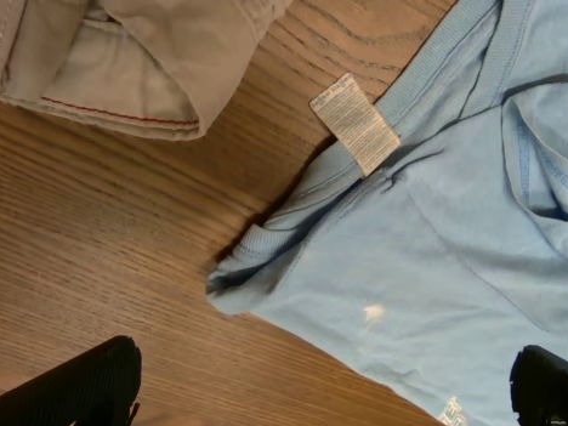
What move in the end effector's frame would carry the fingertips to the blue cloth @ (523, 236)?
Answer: Right 12.6 cm, down 4.8 cm and forward 15.2 cm.
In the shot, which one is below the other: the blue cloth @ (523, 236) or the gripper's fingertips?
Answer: The gripper's fingertips.
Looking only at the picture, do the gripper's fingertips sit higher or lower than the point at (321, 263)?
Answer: Lower.
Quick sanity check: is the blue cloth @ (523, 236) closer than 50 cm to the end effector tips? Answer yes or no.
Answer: Yes.
